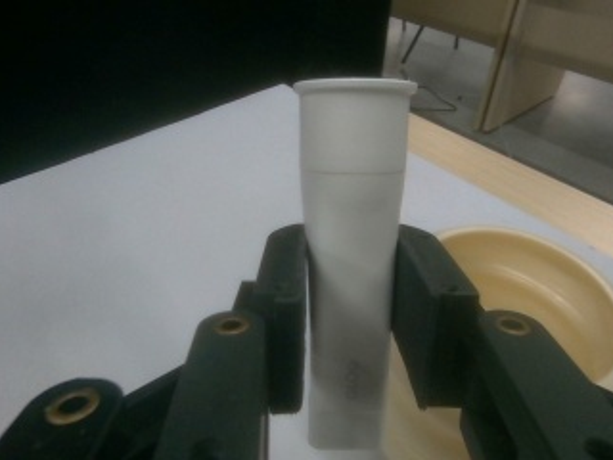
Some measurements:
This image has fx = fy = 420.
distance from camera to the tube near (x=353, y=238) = 0.077 metres
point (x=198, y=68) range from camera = 0.852 metres
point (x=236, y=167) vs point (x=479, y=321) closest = point (x=479, y=321)
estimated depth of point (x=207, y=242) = 0.333 metres
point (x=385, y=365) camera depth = 0.089 metres
